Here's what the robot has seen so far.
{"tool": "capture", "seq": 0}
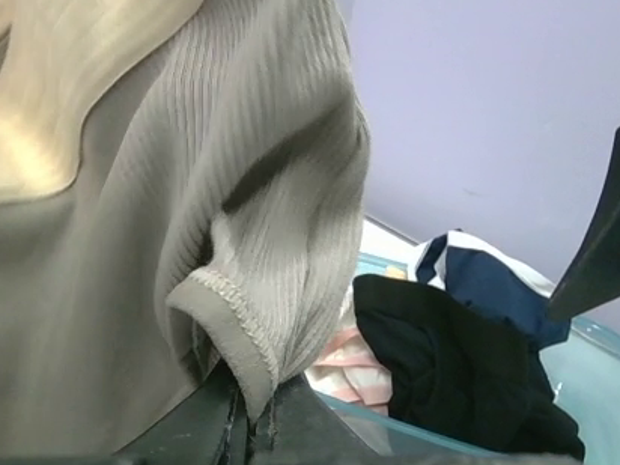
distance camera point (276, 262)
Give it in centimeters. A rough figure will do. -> 11
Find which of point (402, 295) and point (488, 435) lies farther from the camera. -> point (402, 295)
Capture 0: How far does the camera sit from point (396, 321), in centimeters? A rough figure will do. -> 49
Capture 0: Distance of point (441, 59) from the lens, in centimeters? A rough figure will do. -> 81
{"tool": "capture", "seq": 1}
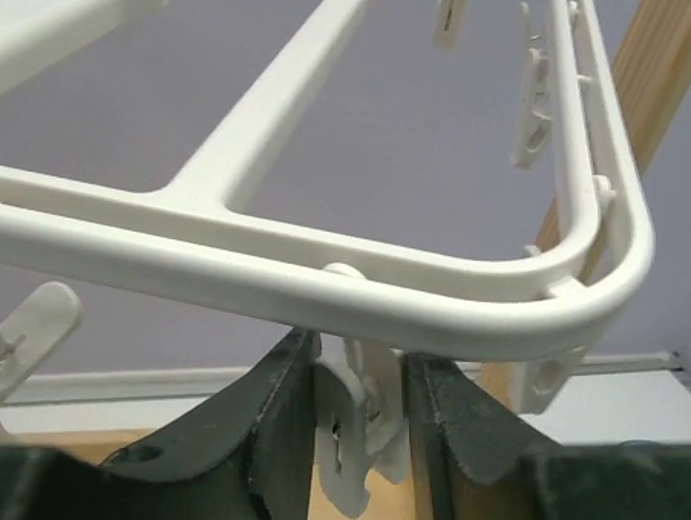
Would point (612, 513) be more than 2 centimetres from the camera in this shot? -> Yes
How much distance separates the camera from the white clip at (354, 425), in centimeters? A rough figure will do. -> 14
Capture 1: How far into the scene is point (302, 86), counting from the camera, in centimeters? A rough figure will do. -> 17
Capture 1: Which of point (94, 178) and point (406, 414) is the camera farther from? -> point (94, 178)
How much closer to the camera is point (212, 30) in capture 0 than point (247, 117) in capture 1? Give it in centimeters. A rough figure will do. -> 2
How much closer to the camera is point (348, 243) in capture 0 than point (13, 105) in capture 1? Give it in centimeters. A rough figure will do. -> 39
